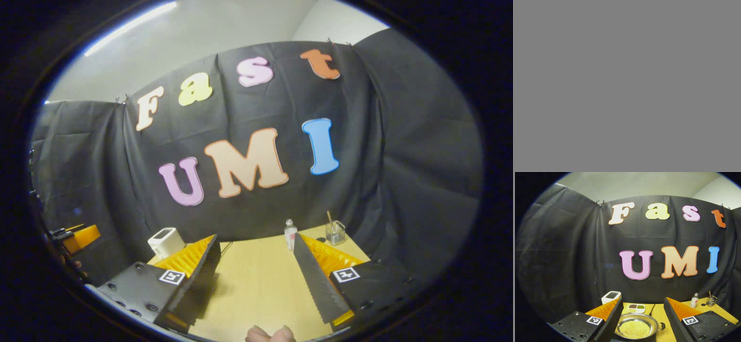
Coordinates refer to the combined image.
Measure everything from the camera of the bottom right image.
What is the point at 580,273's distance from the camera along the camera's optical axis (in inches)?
28.33

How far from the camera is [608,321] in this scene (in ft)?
0.232

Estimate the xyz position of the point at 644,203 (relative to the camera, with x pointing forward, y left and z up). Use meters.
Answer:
(0.736, -0.134, 0.629)

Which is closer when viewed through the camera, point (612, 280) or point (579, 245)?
point (579, 245)

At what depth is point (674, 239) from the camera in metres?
0.633

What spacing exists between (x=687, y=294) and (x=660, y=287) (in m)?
0.291

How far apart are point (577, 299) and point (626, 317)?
0.496 m

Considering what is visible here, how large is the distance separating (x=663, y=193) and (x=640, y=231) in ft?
2.298

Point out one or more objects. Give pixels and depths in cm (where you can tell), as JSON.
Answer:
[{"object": "bottle", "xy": [694, 300], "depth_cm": 46.0}, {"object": "toaster", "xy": [610, 296], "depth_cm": 66.5}, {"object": "divided dish", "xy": [636, 308], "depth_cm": 64.5}, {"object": "desk", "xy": [665, 337]}, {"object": "yellow grains", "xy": [634, 330]}]

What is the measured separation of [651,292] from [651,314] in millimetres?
241

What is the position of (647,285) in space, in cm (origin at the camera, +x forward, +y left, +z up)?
(73.2, -16.9, -28.7)

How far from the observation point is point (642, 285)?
2.458 ft

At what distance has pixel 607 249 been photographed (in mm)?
846

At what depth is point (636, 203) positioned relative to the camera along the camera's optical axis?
0.762m

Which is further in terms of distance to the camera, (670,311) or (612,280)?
(612,280)

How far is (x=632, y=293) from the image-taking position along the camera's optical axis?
79.0 cm

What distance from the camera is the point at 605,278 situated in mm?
865
